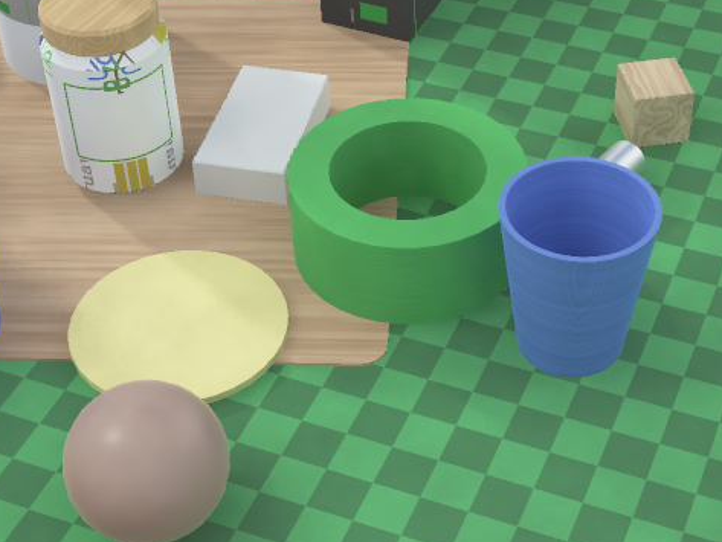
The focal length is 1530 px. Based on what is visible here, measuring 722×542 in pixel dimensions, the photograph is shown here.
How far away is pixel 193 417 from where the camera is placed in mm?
606

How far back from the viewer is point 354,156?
0.76 m

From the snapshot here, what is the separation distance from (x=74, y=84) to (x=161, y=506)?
247 millimetres

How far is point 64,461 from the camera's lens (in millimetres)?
610

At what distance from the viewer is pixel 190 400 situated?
2.012 ft

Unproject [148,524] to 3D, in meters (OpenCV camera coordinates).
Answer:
(-0.082, 0.098, 0.598)

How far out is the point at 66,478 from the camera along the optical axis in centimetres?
60.9

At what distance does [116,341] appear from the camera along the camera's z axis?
2.349 ft

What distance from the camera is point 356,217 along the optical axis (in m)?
0.71

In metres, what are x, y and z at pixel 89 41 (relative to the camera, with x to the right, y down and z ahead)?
(-0.129, -0.109, 0.735)

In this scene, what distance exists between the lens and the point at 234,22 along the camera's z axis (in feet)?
3.02

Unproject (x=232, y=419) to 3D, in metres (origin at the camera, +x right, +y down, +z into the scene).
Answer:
(-0.057, 0.066, 0.685)

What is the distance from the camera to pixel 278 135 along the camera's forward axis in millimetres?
799
